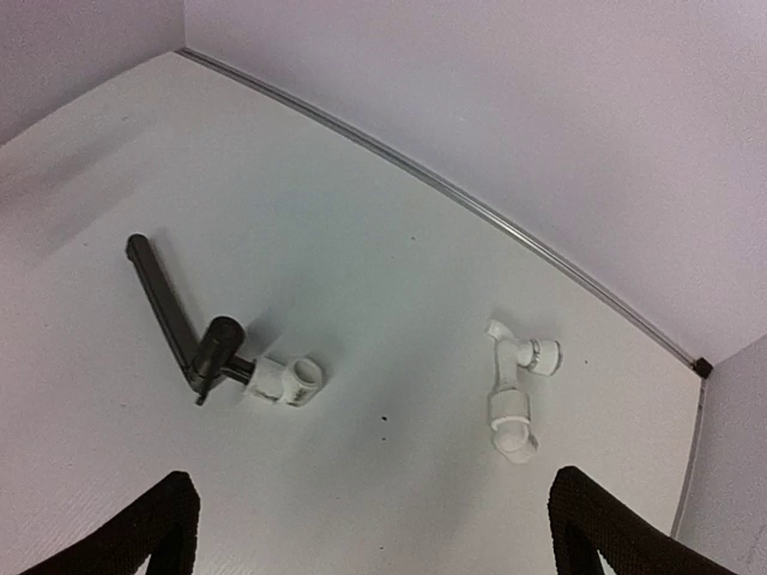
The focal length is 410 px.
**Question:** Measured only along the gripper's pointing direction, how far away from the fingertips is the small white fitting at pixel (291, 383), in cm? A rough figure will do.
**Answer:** 20 cm from the fingertips.

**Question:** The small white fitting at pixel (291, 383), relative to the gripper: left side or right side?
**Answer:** From what I can see, left.

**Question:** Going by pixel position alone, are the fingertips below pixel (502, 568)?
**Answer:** No.

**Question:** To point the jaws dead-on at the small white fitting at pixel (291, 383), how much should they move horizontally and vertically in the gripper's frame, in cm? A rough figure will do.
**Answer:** Go 7 cm left and 13 cm down.

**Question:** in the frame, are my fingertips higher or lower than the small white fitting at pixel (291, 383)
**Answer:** The fingertips are lower in the frame.

